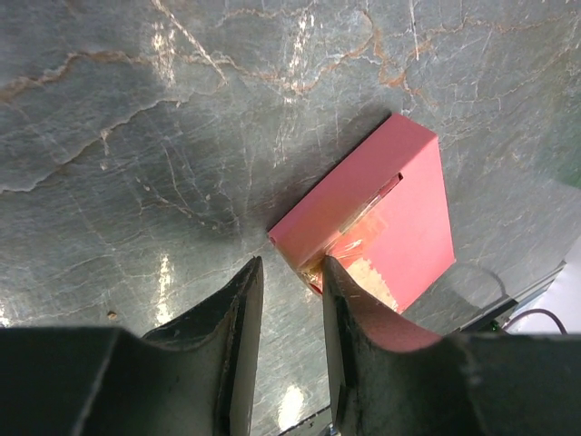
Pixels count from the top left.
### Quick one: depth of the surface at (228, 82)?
Estimated at 0.111 m.

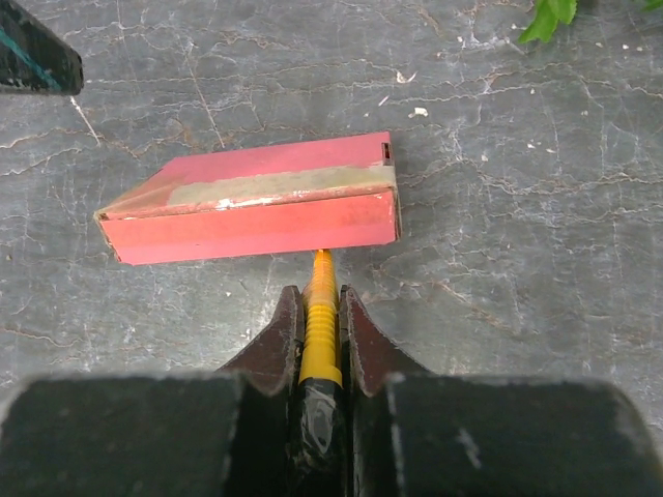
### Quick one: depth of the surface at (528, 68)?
Estimated at 0.231 m.

